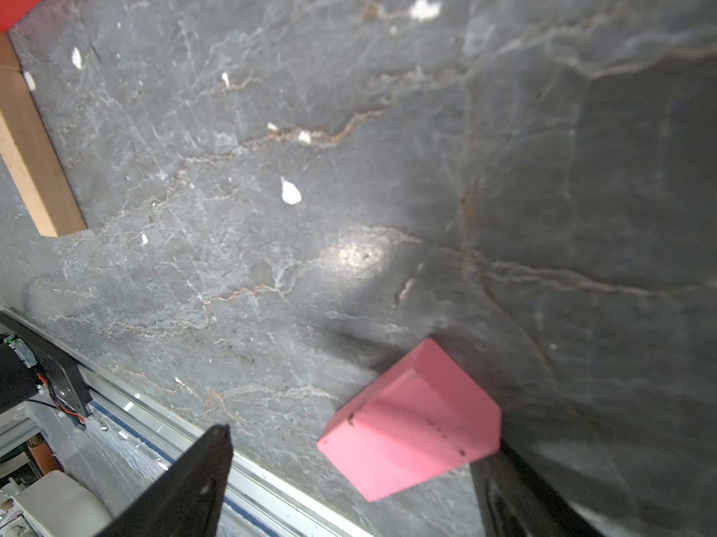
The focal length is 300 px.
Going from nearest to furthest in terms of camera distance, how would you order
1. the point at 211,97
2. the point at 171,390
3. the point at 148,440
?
the point at 211,97, the point at 171,390, the point at 148,440

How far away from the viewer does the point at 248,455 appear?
18.6cm

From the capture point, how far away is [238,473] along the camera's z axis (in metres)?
0.200

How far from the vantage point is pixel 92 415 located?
1.041 ft

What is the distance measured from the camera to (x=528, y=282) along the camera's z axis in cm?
7.6

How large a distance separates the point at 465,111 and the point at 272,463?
0.190m

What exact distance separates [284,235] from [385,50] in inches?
2.38

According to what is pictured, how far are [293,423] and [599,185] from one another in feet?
0.484

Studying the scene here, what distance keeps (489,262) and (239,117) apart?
0.283 feet

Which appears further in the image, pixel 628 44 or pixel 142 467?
pixel 142 467

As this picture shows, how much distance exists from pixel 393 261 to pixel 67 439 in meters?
0.646

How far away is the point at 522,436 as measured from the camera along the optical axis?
9.2cm

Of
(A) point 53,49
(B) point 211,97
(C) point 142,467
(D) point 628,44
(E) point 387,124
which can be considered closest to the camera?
(D) point 628,44

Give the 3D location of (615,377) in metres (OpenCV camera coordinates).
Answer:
(0.063, 0.025, 0.074)

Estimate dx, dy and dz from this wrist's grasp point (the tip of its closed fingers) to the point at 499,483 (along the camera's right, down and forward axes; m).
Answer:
(0.037, 0.001, -0.017)

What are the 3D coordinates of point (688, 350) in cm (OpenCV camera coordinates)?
(7.2, 1.7, 6.6)

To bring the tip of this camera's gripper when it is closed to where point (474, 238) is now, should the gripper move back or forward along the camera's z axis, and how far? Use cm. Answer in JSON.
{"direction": "back", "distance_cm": 1.7}

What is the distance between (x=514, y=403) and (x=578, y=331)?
28 mm

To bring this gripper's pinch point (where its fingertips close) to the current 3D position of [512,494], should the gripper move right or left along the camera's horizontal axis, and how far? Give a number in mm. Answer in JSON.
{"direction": "right", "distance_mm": 37}

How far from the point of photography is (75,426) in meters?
0.390

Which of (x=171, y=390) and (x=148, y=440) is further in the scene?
(x=148, y=440)

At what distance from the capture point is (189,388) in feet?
0.617

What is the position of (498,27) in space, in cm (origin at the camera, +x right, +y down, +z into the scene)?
(2.8, -4.5, 6.1)

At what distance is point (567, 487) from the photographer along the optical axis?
0.299 feet

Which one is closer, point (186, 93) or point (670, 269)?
point (670, 269)

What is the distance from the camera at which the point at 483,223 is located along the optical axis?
75mm

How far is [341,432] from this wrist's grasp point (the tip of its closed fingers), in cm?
1.1
